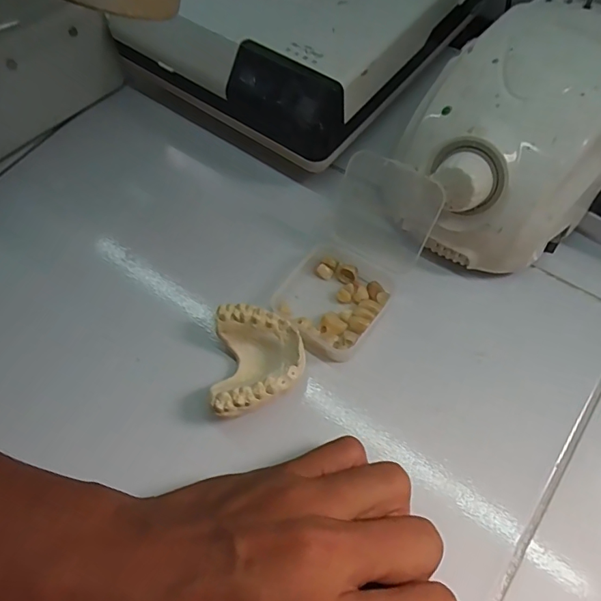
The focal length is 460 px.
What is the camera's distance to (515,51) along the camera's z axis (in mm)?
240

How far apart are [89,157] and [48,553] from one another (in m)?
0.329

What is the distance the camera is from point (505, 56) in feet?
0.788

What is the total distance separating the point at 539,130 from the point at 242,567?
0.761 feet

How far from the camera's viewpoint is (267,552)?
6.60 inches

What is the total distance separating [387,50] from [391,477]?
241 mm

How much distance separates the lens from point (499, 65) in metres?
0.239

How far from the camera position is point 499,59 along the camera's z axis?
9.47 inches

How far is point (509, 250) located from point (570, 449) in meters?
0.105

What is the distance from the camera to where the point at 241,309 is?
0.249m

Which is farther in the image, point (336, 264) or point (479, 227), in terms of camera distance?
point (336, 264)

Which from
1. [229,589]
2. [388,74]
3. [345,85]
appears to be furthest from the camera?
[388,74]

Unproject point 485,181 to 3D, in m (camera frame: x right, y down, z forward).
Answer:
(0.092, -0.059, 0.231)

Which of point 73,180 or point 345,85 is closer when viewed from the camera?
point 345,85

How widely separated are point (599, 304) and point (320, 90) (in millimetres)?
200

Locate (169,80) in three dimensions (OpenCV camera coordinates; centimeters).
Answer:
(-9.3, -15.6, 33.0)

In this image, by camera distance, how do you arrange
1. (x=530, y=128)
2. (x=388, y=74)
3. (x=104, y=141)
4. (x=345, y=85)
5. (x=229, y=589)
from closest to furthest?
1. (x=229, y=589)
2. (x=530, y=128)
3. (x=345, y=85)
4. (x=388, y=74)
5. (x=104, y=141)

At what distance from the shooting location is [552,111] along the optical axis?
0.741 feet

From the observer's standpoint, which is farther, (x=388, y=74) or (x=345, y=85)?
(x=388, y=74)

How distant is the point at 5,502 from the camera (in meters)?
0.186

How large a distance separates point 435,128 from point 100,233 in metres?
0.357

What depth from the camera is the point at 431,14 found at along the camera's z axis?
0.973 feet

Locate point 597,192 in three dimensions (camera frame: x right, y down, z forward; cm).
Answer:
(16.3, -5.9, 25.5)
